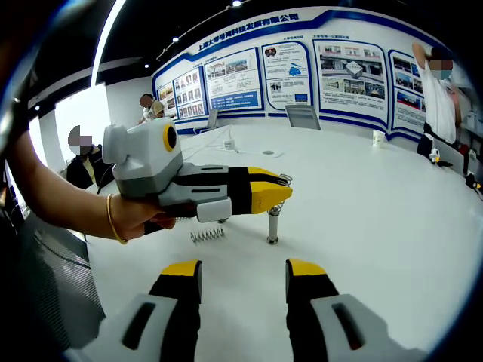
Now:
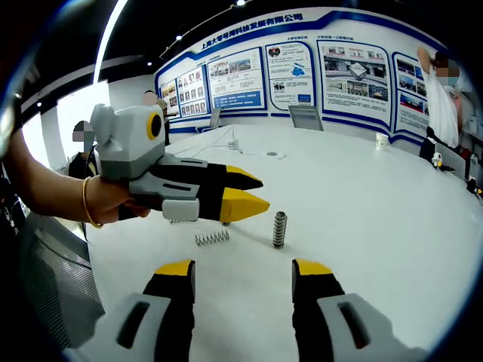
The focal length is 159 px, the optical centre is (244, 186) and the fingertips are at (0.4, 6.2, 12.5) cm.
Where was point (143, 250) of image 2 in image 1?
[142, 248]
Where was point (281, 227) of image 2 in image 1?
[275, 223]
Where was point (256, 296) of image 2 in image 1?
[252, 291]
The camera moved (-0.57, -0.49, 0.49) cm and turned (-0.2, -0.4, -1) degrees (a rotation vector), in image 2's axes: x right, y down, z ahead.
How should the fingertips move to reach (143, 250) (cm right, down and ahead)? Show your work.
Match in image 1: (142, 248)
Lens distortion: too large to triangulate
Depth by eye ≈ 20.9 cm
Right of the camera ≈ -16.8 cm
Down from the camera ≈ 10.5 cm
From the fingertips = (right, down, depth) - fingertips = (-16.8, 10.5, 20.9) - (0.4, 6.2, 12.5) = (-17.2, 4.3, 8.4) cm
Would closing now pinch that exact spot? no
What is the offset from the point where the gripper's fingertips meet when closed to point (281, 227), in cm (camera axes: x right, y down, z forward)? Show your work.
Match in image 1: (275, 223)
Lens distortion: small
With the camera's turn undone = (275, 223) rotated by (0.2, 0.4, 1) degrees = (275, 223)
Parallax in x = 275 - 281 = -6 px, too small to triangulate
Depth by eye ≈ 18.7 cm
Right of the camera ≈ 4.6 cm
Down from the camera ≈ 5.0 cm
From the fingertips = (right, down, depth) - fingertips = (4.6, 5.0, 18.7) - (0.4, 6.2, 12.5) = (4.2, -1.2, 6.2) cm
Would closing now pinch that exact spot? no
